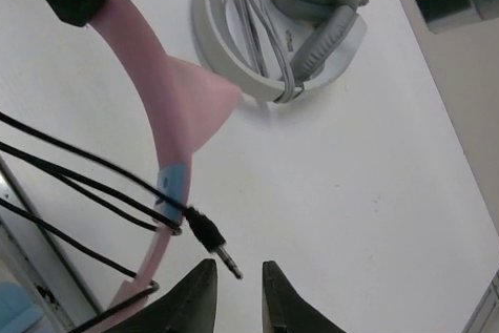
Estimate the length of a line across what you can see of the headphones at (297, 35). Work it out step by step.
Actual size ≈ 20.0 cm
Edges: (195, 35), (364, 35)
Size in the image = 364 - 195 = 169 px
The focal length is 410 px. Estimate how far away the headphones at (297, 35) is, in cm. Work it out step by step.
Depth = focal length * actual size / size in the image = 410 * 20.0 / 169 = 48.5 cm
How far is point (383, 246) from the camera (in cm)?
61.1
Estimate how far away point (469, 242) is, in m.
0.754
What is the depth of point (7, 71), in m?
0.352
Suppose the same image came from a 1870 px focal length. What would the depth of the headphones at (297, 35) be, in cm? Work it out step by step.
Depth = focal length * actual size / size in the image = 1870 * 20.0 / 169 = 221.3 cm
